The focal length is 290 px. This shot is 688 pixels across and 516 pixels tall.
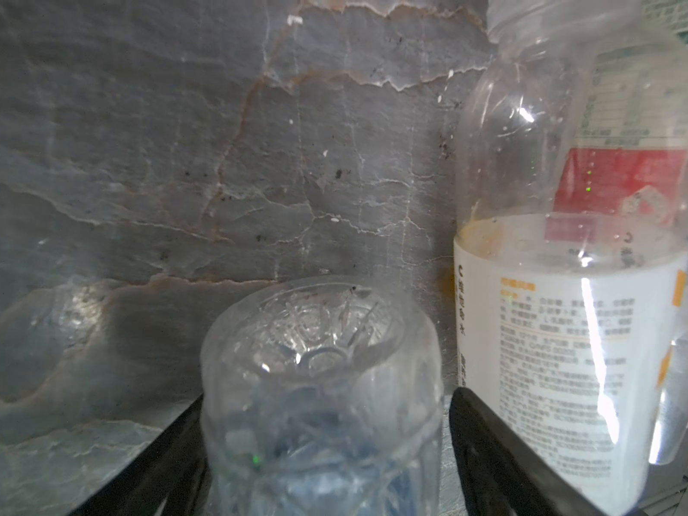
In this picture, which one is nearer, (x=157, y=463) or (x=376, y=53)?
(x=157, y=463)

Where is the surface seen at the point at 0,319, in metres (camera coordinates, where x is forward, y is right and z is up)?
(0.074, -0.090, -0.015)

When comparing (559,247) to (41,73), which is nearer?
(41,73)

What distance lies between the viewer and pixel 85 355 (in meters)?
0.085

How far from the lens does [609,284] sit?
0.080 meters

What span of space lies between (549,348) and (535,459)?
3.4 centimetres

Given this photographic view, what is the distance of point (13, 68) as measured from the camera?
0.062 meters

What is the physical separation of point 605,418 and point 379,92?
12.3 cm

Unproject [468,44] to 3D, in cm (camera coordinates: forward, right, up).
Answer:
(11.0, 4.9, 7.8)

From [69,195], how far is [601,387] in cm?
15.9

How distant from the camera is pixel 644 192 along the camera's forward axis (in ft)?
0.358

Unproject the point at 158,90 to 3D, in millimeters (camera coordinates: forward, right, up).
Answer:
(74, -50, 42)

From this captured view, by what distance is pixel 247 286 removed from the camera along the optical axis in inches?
3.92

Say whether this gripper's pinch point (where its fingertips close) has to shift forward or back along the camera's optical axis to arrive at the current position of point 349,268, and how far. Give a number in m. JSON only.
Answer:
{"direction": "forward", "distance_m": 0.019}

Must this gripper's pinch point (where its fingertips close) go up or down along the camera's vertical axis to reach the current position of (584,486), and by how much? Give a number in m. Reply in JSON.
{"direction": "down", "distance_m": 0.026}

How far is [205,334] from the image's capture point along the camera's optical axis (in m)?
0.098

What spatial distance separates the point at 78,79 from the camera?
0.220 feet

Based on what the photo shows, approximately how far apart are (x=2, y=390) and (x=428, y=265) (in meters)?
0.146

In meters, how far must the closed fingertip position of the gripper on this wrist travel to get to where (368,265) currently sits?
0.051

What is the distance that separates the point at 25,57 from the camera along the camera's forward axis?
0.062 m

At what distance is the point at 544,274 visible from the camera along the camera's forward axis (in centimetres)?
8.5

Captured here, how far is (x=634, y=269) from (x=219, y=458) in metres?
0.120

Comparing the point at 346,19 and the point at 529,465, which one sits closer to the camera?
the point at 529,465

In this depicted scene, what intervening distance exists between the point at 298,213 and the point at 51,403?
0.295 feet

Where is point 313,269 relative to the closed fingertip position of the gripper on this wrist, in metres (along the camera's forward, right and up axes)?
(0.013, -0.009, 0.043)
